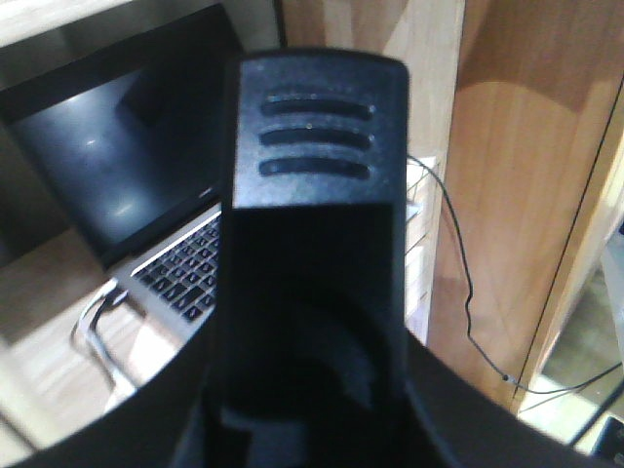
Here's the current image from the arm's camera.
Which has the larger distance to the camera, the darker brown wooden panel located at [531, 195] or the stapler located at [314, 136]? darker brown wooden panel
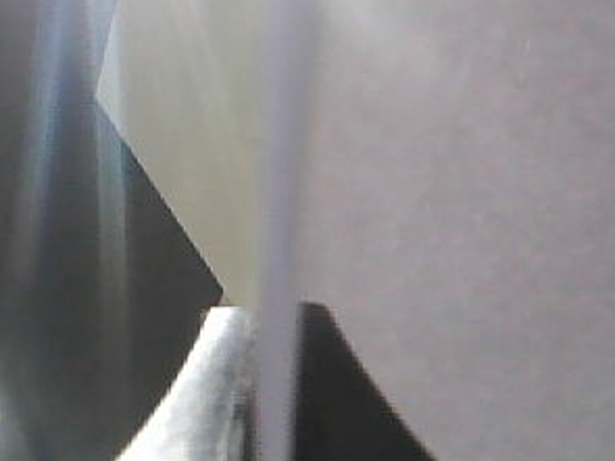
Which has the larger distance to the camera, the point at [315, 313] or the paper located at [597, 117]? paper located at [597, 117]
